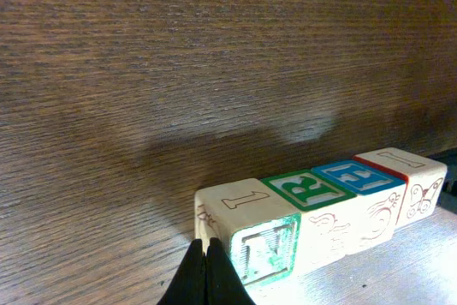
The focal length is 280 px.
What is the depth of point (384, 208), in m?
0.122
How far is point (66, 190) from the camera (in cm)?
9.2
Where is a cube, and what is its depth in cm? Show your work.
Pixel: (419, 170)
Endpoints: (390, 148), (431, 212)
Span in pixels = sqrt((431 - 390)**2 + (212 - 148)**2) = 76 px
Actual span ~ 3.8 cm
Depth = focal length * actual span / span in pixels = 280 * 3.8 / 76 = 14.0 cm
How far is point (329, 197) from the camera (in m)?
0.111
